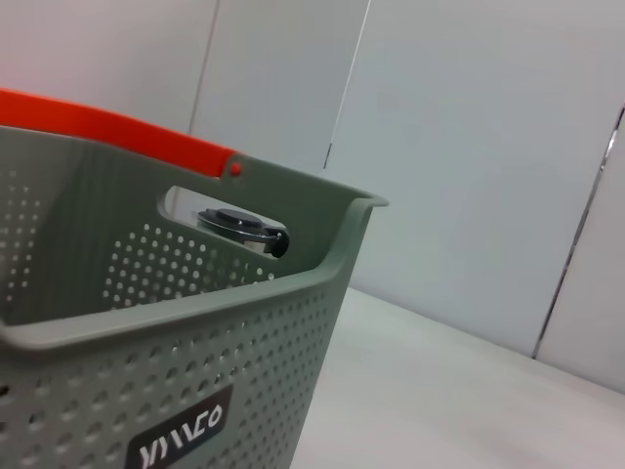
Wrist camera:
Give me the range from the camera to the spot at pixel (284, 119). 0.77 metres
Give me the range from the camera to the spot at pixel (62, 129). 0.43 metres
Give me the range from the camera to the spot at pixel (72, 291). 0.46 metres
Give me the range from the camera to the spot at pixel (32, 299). 0.45 metres
